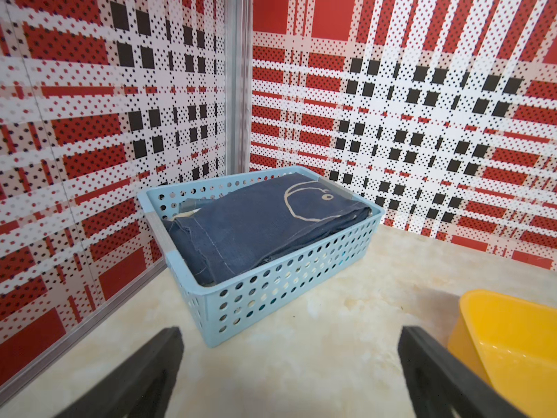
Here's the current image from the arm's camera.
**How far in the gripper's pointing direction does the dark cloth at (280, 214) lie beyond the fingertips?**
21.5cm

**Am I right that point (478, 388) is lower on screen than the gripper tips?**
yes

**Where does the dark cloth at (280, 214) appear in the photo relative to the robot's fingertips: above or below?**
above

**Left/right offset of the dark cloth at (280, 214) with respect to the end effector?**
left 1.2cm

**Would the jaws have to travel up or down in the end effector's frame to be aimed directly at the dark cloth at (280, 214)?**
down

